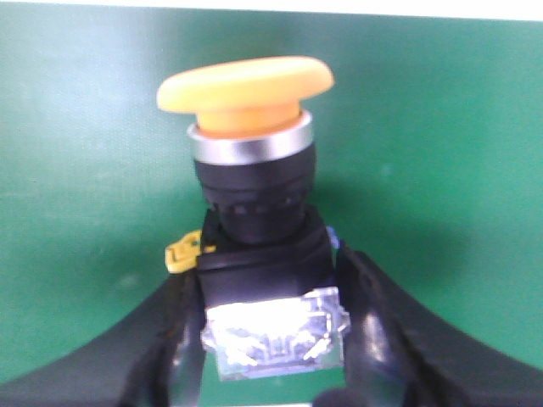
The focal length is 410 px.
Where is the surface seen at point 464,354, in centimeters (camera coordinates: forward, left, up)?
(7.0, -3.2, -2.8)

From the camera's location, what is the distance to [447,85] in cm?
14.0

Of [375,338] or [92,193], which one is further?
[92,193]

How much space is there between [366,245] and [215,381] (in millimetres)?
81

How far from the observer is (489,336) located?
177mm

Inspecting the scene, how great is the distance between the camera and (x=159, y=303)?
0.294ft

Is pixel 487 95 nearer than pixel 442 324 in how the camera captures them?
No

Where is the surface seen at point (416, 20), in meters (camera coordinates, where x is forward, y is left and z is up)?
(0.134, -0.046, 0.052)

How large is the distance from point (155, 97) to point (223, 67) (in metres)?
0.045

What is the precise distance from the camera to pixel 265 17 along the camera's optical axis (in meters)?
0.131

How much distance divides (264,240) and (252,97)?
0.036 meters

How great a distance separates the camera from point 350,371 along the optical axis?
105 mm

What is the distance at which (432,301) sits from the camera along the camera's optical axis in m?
0.170

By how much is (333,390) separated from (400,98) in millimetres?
97

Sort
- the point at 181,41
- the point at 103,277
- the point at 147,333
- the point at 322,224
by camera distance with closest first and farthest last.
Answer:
1. the point at 147,333
2. the point at 322,224
3. the point at 181,41
4. the point at 103,277

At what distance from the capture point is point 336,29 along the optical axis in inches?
5.25

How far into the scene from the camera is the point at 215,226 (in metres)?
0.115

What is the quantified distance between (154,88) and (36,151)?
0.045m

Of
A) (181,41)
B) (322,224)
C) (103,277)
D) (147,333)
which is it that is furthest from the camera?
(103,277)

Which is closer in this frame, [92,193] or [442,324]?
[442,324]

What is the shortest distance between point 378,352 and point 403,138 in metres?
0.080

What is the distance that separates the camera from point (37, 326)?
158 mm

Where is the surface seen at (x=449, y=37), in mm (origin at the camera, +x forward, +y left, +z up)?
(136, -57, 48)
